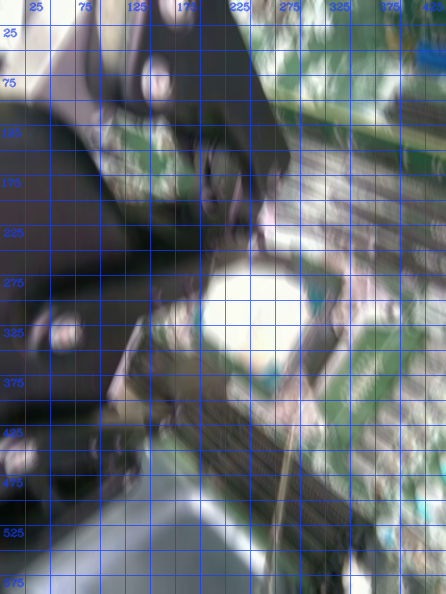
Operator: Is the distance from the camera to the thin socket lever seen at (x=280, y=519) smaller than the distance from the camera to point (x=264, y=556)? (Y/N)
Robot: Y
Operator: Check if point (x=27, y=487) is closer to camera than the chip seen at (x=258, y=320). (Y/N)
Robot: Y
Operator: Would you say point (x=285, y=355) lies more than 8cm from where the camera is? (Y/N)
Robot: Y
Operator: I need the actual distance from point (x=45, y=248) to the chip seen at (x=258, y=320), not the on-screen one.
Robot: 11.1cm
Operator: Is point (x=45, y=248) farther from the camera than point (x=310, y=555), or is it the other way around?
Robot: point (x=310, y=555)
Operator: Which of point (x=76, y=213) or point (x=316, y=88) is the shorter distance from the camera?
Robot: point (x=76, y=213)
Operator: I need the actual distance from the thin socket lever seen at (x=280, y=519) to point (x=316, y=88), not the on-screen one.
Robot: 16.6cm
